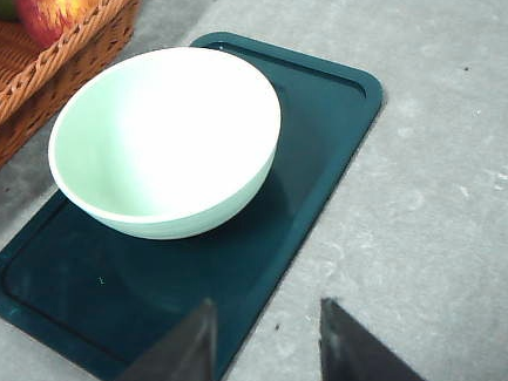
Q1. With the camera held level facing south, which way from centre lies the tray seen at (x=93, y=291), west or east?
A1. East

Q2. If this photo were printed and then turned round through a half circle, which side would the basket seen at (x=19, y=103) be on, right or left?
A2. Right

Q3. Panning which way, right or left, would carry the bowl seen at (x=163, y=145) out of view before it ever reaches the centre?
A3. Right

